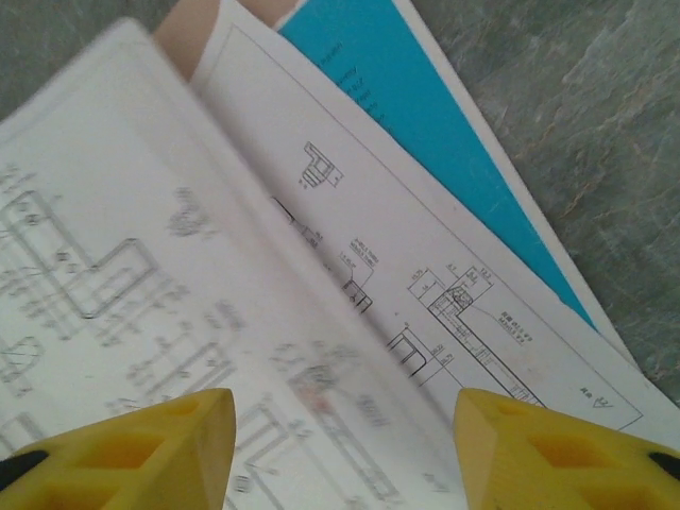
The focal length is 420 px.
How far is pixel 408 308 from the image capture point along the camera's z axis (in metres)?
0.19

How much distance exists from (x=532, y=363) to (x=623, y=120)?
0.10m

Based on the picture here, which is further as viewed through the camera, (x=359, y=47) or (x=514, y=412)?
(x=359, y=47)

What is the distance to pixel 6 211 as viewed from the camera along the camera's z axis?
8.76 inches

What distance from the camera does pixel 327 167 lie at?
20.0cm

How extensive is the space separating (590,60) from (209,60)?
0.595 feet

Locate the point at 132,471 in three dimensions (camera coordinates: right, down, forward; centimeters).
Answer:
(-3.2, 3.3, 6.1)

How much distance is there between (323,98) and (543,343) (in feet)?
0.47

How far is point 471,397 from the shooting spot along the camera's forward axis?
0.276 feet

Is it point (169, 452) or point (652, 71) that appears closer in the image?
point (169, 452)

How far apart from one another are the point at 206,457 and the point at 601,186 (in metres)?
0.15

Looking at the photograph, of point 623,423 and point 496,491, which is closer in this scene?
point 496,491

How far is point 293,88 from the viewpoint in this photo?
202mm

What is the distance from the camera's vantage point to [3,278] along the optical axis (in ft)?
0.74

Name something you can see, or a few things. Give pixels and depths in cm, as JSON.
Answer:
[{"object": "teal-blue sheet", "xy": [425, 117], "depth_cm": 17.4}]

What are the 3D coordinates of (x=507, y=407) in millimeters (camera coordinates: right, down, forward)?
(32, 30, 80)

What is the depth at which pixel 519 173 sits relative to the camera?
0.531 feet

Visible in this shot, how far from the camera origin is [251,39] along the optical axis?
0.21 metres
